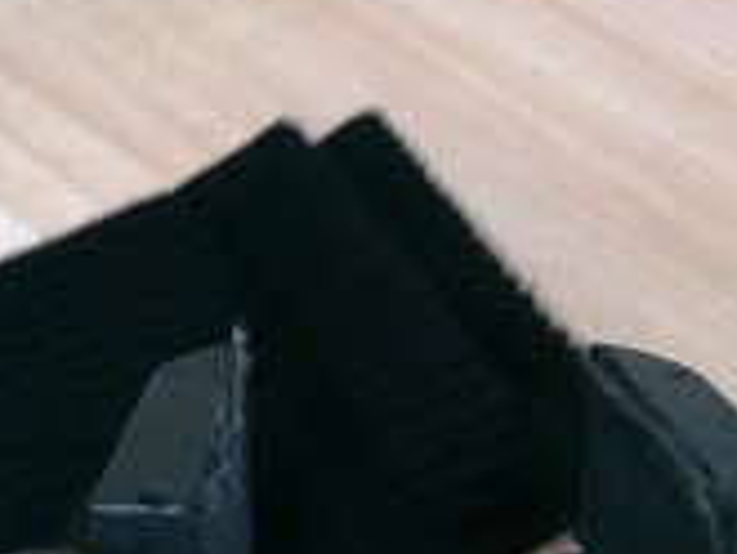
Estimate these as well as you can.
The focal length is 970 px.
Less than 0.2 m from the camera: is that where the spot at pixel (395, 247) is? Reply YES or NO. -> YES
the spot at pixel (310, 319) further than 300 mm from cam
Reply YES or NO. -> NO
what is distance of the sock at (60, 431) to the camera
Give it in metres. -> Estimated at 0.111 m.
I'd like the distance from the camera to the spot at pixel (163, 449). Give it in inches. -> Depth: 3.0 in.
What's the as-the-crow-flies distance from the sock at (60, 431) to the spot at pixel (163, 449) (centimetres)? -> About 4.0 cm apart.
